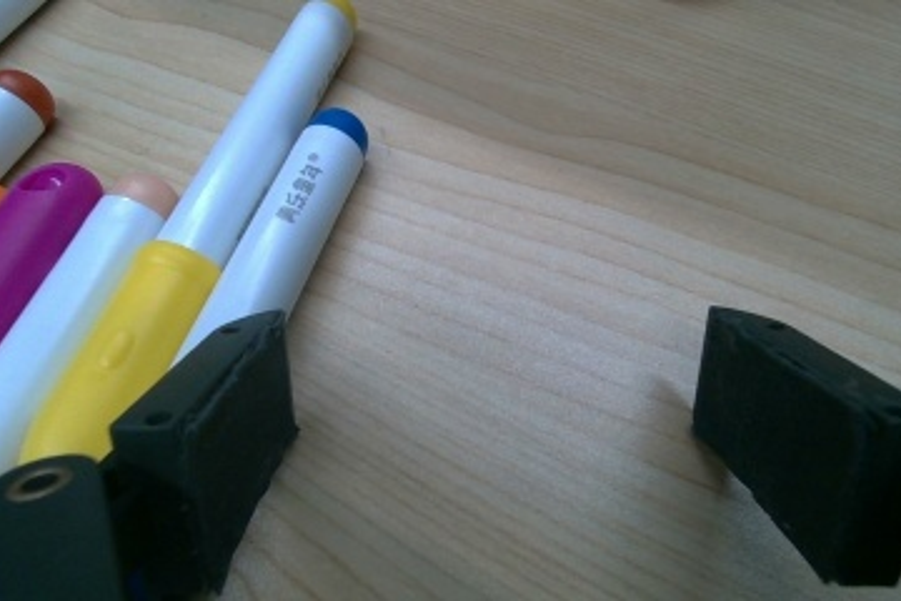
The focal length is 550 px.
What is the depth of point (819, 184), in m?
0.131
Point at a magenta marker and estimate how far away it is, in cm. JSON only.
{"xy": [3, 256], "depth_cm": 10.3}
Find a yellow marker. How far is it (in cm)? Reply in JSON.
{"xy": [168, 301], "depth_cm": 9.4}
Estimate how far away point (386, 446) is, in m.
0.100
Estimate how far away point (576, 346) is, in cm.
11.0
